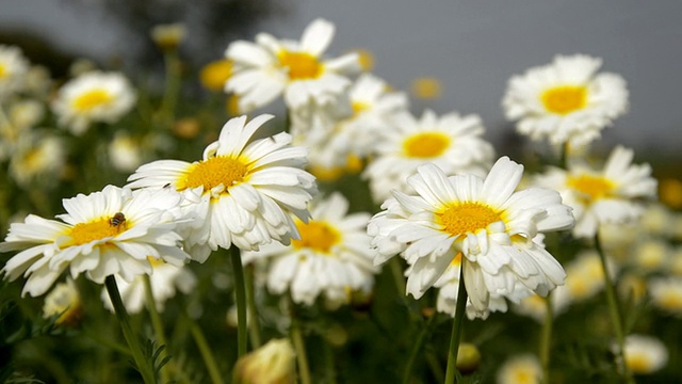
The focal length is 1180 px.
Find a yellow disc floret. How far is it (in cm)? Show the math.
Position in the image: (213, 174)
Endpoints: (177, 181), (247, 168)
Apparent size = √((247 − 177)² + (181 − 168)²) = 71 px
Physical size ≈ 1.9 cm
Depth = focal length × physical size / apparent size = 1180 × 1.9 / 71 = 31.6 cm
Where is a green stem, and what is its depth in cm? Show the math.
Position in the image: (240, 300)
Endpoints: (233, 244), (242, 355)
Apparent size = √((242 − 233)² + (355 − 244)²) = 111 px
Physical size ≈ 2.8 cm
Depth = focal length × physical size / apparent size = 1180 × 2.8 / 111 = 29.8 cm
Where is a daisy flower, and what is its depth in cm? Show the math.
Position in the image: (472, 232)
Endpoints: (370, 223), (568, 227)
Apparent size = √((568 − 370)² + (227 − 223)²) = 198 px
Physical size ≈ 4.8 cm
Depth = focal length × physical size / apparent size = 1180 × 4.8 / 198 = 28.6 cm
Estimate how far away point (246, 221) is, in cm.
29.5
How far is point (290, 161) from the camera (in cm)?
31.0
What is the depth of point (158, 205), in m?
0.289
